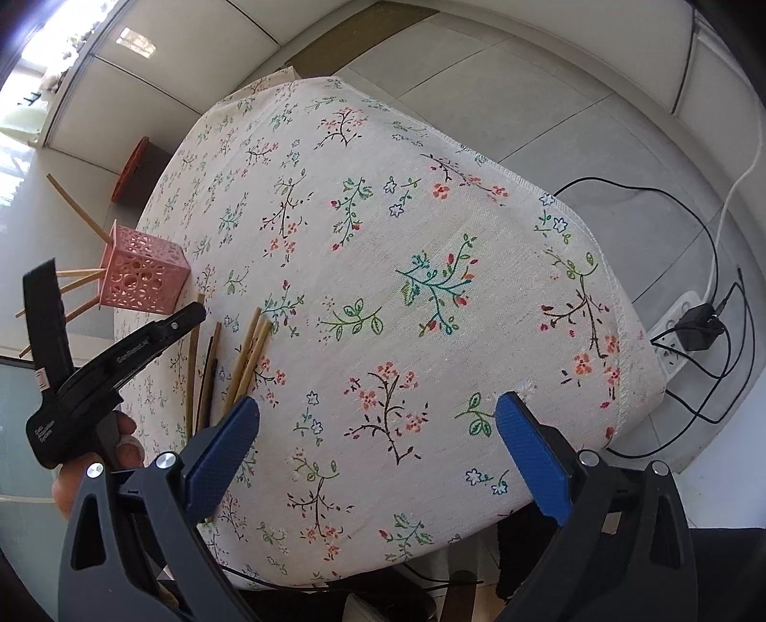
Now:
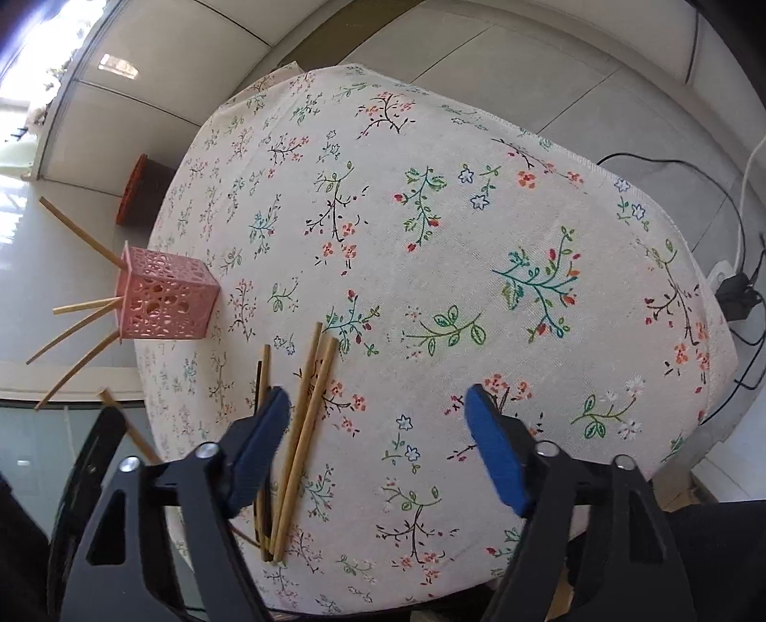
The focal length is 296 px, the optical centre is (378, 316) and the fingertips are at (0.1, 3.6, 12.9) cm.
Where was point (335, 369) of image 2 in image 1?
[266, 347]
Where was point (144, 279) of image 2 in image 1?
[126, 255]
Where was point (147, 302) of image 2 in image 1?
[126, 275]
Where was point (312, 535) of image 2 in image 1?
[239, 500]
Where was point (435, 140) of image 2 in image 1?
[373, 155]
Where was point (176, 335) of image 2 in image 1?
[148, 308]
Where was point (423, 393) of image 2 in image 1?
[329, 373]
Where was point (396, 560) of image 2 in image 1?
[303, 531]
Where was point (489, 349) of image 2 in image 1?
[384, 339]
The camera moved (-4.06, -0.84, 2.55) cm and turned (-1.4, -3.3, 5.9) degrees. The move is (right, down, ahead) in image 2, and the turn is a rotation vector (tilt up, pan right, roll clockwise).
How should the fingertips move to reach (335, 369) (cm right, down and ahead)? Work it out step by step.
Match in image 1: (266, 347)
Lens distortion: too large to triangulate
Depth ≈ 18.5 cm
Right of the camera = (x − centre x) × depth / focal length = (335 − 378) × 18.5 / 296 = -2.7 cm
Down from the camera = (y − centre y) × depth / focal length = (369 − 316) × 18.5 / 296 = 3.3 cm
Offset = (right, down, depth) − fingertips = (-2.7, 3.3, 18.5) − (0.1, 3.6, 12.9) = (-2.8, -0.3, 5.6) cm
Is that point where the fingertips would close? no
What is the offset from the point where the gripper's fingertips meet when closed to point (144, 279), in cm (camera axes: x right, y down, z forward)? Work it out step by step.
Match in image 1: (126, 255)
Lens distortion: too large to triangulate
Depth ≈ 19.7 cm
Right of the camera ≈ -20.4 cm
Down from the camera ≈ -3.2 cm
Offset = (right, down, depth) − fingertips = (-20.4, -3.2, 19.7) − (0.1, 3.6, 12.9) = (-20.5, -6.8, 6.8) cm
Is that point where the fingertips would close? no
